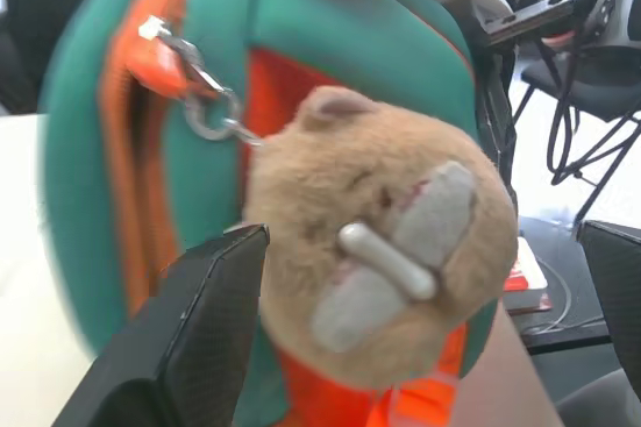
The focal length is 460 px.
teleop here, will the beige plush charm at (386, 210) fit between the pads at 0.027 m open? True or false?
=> false
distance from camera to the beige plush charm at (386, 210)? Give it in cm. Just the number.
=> 10.6
